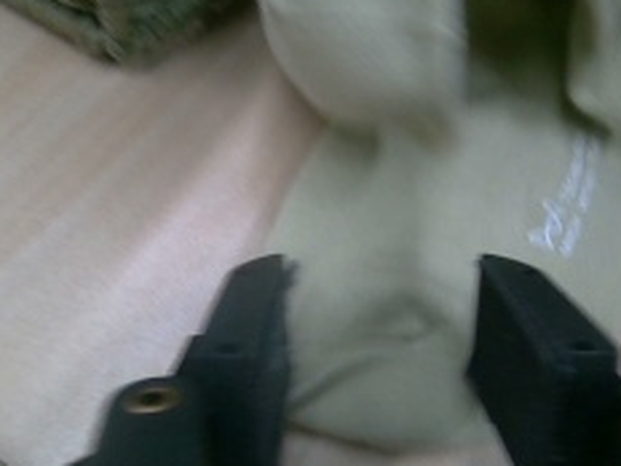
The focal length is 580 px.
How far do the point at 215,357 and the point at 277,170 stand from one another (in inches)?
2.58

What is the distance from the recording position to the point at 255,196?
127mm

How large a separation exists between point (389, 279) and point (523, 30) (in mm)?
99

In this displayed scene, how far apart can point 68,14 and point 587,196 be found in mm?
123

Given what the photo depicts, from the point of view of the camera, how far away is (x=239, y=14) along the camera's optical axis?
0.508 ft

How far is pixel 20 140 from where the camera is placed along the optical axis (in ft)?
0.409

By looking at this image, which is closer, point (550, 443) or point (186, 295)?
point (550, 443)

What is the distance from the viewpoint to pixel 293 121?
0.460ft

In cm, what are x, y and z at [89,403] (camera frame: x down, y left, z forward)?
(3.0, 3.9, 10.0)

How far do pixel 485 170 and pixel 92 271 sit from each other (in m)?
0.084

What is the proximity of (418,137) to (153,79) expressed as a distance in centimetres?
6.4

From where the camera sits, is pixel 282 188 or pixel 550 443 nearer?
pixel 550 443

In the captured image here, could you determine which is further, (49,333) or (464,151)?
(464,151)

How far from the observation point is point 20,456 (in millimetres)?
94

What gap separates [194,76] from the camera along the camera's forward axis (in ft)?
0.464

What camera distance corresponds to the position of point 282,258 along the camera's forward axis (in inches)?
3.78

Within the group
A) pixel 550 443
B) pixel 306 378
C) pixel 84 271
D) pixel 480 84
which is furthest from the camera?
pixel 480 84

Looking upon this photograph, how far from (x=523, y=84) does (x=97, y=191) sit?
4.20 inches

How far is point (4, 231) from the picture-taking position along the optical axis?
0.114 meters

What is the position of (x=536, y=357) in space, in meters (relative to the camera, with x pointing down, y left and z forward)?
(0.016, -0.029, 0.072)

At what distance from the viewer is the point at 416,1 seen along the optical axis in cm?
9.8

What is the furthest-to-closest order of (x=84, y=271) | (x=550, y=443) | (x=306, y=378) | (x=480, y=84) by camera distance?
(x=480, y=84) > (x=84, y=271) > (x=306, y=378) > (x=550, y=443)

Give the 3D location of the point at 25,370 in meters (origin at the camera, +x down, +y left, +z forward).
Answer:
(0.024, 0.050, 0.101)
